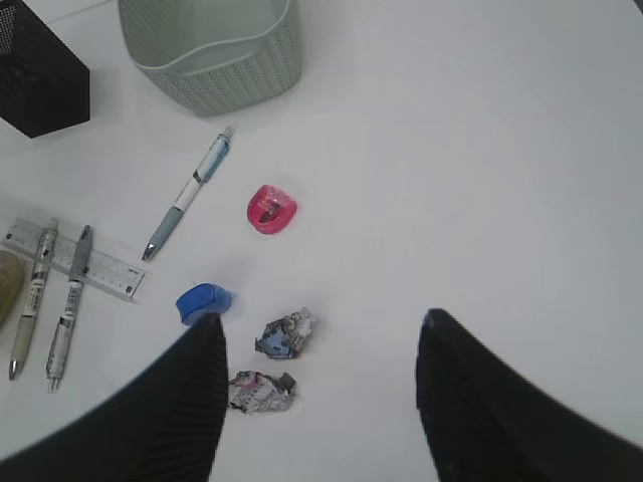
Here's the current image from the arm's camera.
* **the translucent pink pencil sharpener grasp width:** 1.5 in
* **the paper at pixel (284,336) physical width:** 1.2 in
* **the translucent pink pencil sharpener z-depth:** 16.9 in
